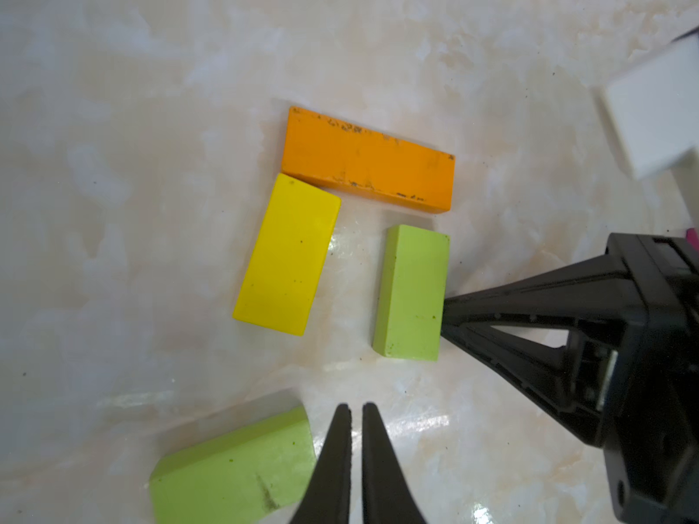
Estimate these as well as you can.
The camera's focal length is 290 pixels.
Question: Would the short yellow block seen at <288, 256> make it through a 50mm-wide passage?
Answer: Yes.

Question: Would the lime green block seen at <413, 293> make it through a 20mm-wide passage?
Answer: No.

Question: Would the orange block seen at <369, 158> make it through a 20mm-wide passage?
Answer: No.

Question: Along its longest axis, how long is the orange block seen at <369, 158>? Roughly is fine. Answer in a sentence.
Answer: It comes to about 85mm.

Question: What is the maximum extent of the short yellow block seen at <288, 256>? Roughly is fine. Tell me briefly.
Answer: About 59mm, I think.

Question: Give me the depth of the lime green block seen at <413, 293>. Roughly is fine. Tell me briefly.
Answer: Estimated at 142mm.

Question: Where along the depth axis is the orange block seen at <369, 158>, counting from the camera? Roughly is fine. Answer in a sentence.
Answer: The orange block seen at <369, 158> sits about 138mm away.

